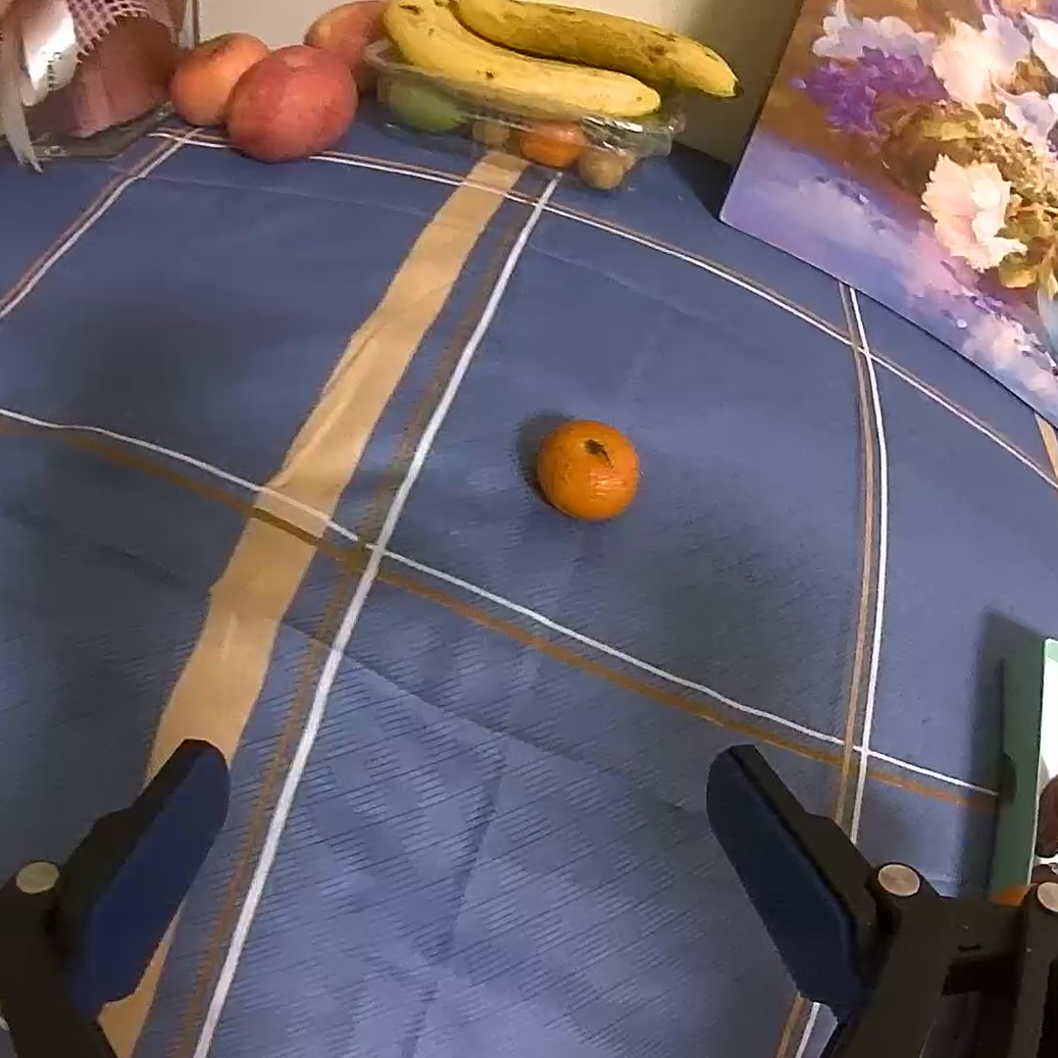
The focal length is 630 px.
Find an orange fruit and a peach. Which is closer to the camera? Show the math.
Orange fruit: pixel (586, 463), depth ≈ 20.5 cm
Peach: pixel (291, 104), depth ≈ 26.1 cm
Comparison: 20.5 < 26.1
Closer to the camera: orange fruit
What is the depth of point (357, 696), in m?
0.188
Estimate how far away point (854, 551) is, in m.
0.233
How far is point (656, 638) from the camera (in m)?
0.208
